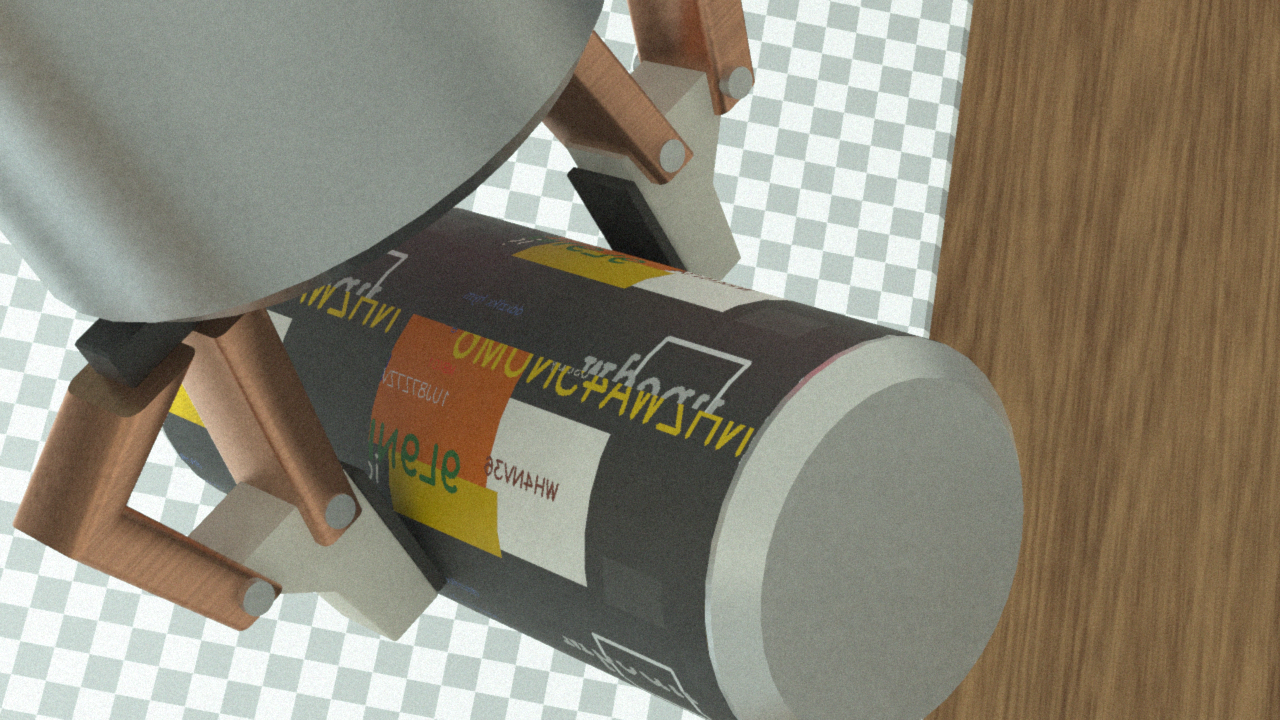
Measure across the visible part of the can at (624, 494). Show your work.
Physical span ≈ 5.1 cm
Edge pixels: (579, 659), (687, 272)
Span in pixels = √((687 − 579)² + (659 − 272)²) = 402 px
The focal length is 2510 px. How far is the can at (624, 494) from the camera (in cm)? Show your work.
Distance from the camera = focal length × physical span / span in pixels = 2510 × 5.1 / 402 = 31.8 cm
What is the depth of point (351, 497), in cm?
31.5
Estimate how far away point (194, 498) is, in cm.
64.5
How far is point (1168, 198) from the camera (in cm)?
149.4
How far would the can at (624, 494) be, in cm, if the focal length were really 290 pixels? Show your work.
Distance from the camera = focal length × physical span / span in pixels = 290 × 5.1 / 402 = 3.7 cm
